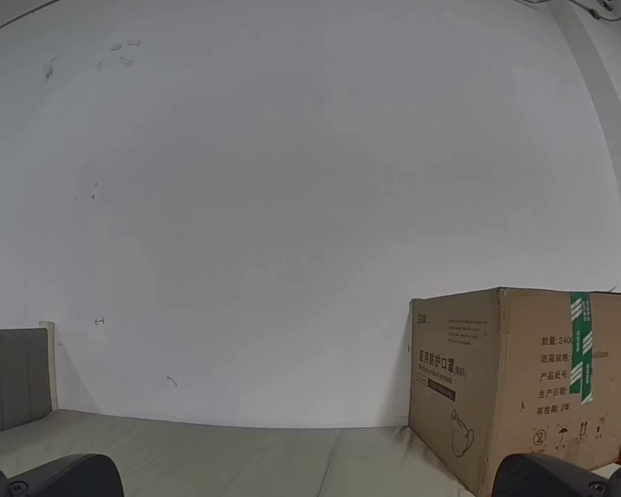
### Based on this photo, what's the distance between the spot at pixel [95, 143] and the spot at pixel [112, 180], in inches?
About 10.2 in, straight-line.

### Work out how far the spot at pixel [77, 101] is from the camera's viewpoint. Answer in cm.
It's roughly 139.6 cm from the lens.

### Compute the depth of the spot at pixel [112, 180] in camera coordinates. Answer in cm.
Its depth is about 130.6 cm.

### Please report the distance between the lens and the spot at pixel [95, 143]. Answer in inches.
Somewhere near 52.9 in.

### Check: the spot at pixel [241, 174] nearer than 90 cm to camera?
No.

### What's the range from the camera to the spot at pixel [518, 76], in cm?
It's roughly 152.2 cm from the lens.

